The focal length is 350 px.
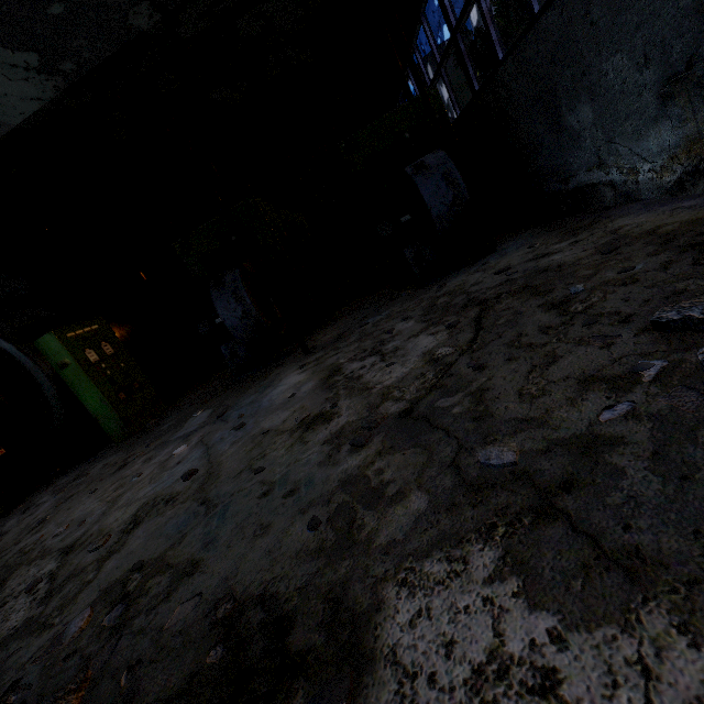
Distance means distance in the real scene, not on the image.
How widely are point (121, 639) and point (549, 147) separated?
762 cm

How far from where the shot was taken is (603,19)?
3.79 m

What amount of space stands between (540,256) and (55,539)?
6.52 metres

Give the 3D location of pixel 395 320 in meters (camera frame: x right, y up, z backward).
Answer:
(0.63, 0.46, -5.12)

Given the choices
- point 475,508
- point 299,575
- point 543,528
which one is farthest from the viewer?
point 299,575

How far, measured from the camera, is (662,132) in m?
3.75

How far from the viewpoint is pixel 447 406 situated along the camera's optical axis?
2.39 m

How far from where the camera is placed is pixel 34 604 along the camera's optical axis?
2.75m

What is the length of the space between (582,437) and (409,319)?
3314 mm

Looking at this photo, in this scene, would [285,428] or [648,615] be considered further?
[285,428]

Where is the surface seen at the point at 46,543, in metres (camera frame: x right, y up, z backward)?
(-3.36, -2.11, -3.87)

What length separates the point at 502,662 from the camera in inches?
40.2

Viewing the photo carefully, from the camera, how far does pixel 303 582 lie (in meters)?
1.64

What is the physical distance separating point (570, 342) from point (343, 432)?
173 cm

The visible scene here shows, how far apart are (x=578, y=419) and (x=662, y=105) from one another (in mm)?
4018

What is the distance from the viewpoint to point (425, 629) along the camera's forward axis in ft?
3.94

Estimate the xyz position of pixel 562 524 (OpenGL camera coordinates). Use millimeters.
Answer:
(774, -633, -1294)

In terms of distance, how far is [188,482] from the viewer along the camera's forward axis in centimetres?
345

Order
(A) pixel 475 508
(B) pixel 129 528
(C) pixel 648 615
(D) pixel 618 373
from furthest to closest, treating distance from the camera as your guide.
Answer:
(B) pixel 129 528 → (D) pixel 618 373 → (A) pixel 475 508 → (C) pixel 648 615

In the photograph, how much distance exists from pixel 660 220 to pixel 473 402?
3095mm

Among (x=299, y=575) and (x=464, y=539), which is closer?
(x=464, y=539)

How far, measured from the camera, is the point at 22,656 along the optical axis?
7.25 feet

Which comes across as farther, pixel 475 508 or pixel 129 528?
pixel 129 528
